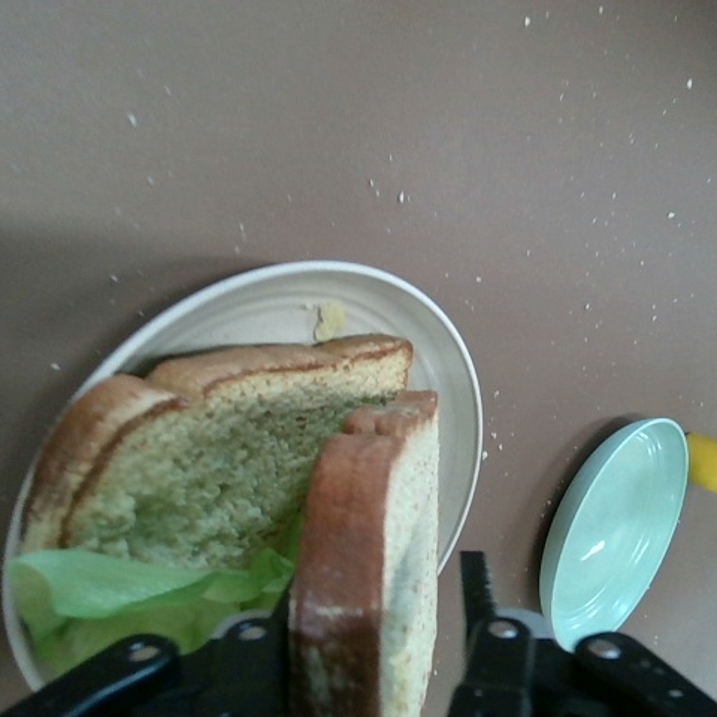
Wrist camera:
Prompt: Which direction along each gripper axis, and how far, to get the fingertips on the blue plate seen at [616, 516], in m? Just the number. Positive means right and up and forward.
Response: [0.17, -0.09, 0.32]

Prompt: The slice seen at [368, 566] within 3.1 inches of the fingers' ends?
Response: yes

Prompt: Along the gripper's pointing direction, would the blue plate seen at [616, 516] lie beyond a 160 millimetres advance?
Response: yes

